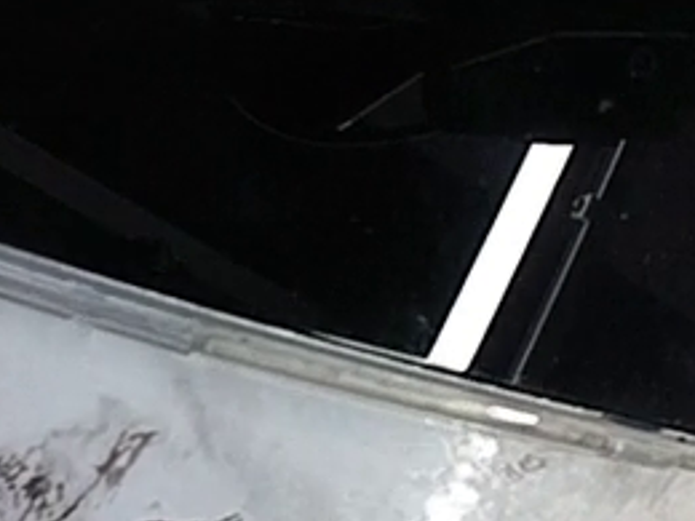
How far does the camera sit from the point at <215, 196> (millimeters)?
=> 99mm
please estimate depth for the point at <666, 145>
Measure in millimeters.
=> 111mm
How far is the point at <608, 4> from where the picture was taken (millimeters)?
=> 111mm
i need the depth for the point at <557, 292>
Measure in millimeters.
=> 106mm
